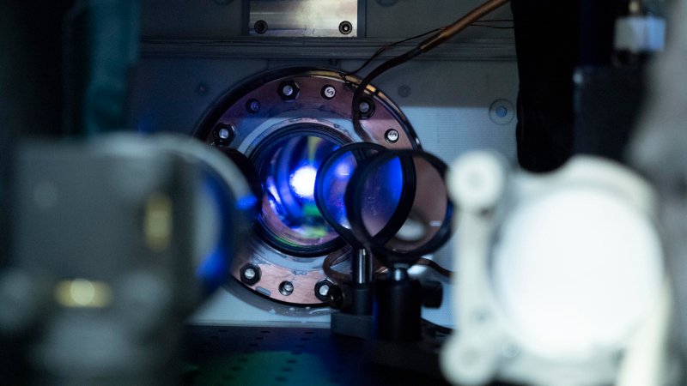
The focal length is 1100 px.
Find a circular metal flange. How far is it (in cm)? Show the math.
Pixel: (269, 157)
Opposite edges: (274, 299), (312, 69)
Apparent span = √((312 - 274)² + (299 - 69)²) = 233 px
Physical span ≈ 14.9 cm
Depth = focal length · physical span / apparent span = 1100 · 14.9 / 233 = 70.3 cm
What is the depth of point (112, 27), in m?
0.457
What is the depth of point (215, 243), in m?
0.434
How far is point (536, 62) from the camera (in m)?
0.622
